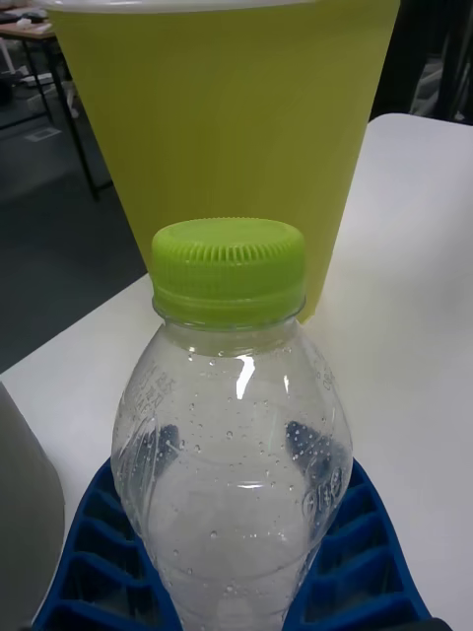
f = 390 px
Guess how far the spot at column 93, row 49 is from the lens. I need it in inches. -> about 6.8 inches
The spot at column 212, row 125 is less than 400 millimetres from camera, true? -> yes
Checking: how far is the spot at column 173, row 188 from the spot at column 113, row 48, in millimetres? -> about 70 millimetres
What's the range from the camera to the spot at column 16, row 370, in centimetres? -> about 31.3 centimetres
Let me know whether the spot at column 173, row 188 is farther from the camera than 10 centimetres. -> yes
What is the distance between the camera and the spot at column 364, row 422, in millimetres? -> about 267 millimetres
